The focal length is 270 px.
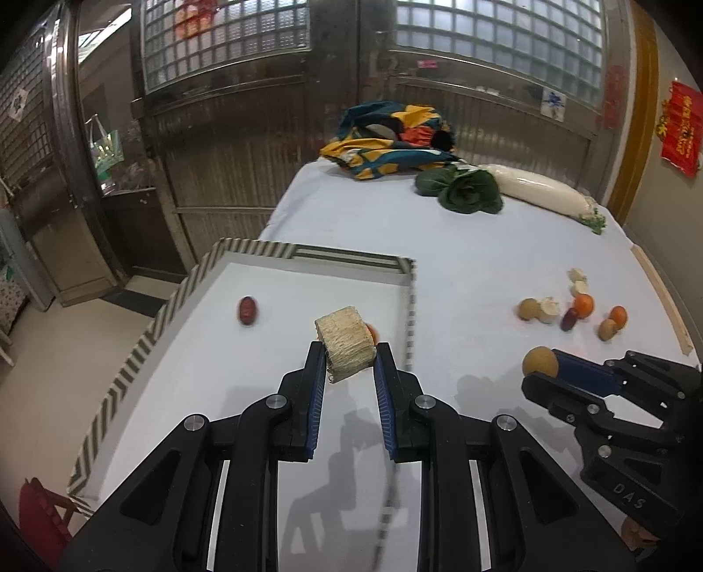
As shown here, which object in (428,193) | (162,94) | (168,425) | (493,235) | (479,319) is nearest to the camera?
(168,425)

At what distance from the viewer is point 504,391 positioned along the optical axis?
19.6cm

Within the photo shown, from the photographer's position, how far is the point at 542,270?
31.4 cm

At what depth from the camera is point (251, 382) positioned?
0.673 feet

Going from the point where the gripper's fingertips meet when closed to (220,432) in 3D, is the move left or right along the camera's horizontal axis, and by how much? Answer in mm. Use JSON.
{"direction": "left", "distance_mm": 39}

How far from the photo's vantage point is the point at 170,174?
0.818 m

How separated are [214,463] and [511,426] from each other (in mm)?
91

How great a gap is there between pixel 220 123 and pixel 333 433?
87.9 centimetres

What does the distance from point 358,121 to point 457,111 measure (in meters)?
0.264

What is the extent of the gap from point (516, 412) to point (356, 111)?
0.657 metres

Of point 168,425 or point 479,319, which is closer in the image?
point 168,425

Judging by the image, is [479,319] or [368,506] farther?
[479,319]

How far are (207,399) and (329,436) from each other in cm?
10.5

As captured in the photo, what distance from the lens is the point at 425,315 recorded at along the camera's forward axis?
0.262 m

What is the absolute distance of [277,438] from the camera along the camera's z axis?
0.226ft

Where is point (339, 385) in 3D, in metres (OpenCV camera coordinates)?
(-0.007, 0.078, 0.206)

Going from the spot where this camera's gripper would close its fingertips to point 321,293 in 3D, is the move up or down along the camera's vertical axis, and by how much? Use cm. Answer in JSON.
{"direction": "up", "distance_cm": 2.9}

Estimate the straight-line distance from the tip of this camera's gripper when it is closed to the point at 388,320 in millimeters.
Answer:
130

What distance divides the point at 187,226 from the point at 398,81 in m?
0.968

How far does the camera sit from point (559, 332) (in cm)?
23.8

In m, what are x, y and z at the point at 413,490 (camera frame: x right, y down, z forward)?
(0.045, 0.139, 0.144)

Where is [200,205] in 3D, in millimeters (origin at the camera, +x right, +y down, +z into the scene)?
(-573, -319, 906)

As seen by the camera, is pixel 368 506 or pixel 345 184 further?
pixel 345 184

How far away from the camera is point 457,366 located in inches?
8.58

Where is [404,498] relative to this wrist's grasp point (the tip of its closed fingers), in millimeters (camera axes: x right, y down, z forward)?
(38, 108, 10)

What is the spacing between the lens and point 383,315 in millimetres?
259

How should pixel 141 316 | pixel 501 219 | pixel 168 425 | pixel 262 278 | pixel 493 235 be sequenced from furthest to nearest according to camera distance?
pixel 141 316 → pixel 501 219 → pixel 493 235 → pixel 262 278 → pixel 168 425
